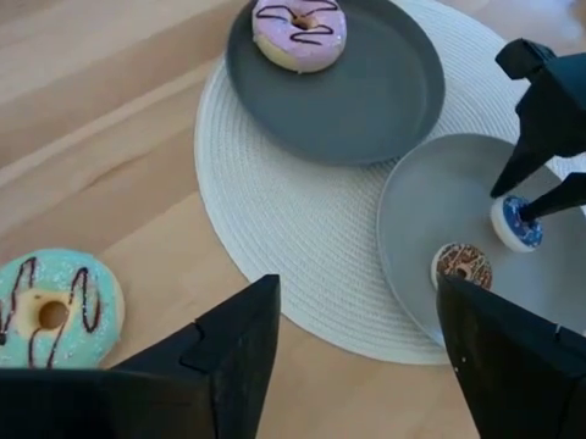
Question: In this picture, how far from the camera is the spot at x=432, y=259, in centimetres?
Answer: 30.9 centimetres

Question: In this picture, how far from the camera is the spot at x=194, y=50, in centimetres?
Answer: 34.7 centimetres

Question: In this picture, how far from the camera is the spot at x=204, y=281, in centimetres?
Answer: 28.0 centimetres

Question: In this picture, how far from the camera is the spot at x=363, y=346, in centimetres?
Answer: 28.1 centimetres

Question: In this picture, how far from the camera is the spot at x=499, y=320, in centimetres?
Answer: 7.3 centimetres

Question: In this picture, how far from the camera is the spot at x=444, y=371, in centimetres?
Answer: 28.6 centimetres

